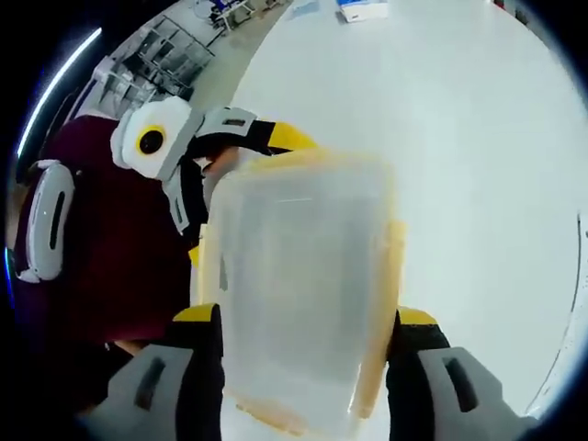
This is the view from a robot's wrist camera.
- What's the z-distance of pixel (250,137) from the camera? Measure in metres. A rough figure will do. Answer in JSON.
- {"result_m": 0.15}
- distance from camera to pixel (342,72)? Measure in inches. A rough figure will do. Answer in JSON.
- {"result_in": 9}
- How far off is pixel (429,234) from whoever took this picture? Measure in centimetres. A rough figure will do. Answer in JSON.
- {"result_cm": 16}
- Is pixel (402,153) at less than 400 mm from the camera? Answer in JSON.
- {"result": true}
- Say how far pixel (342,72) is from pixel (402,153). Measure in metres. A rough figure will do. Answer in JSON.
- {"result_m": 0.18}
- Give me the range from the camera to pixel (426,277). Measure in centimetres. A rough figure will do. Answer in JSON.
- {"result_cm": 15}
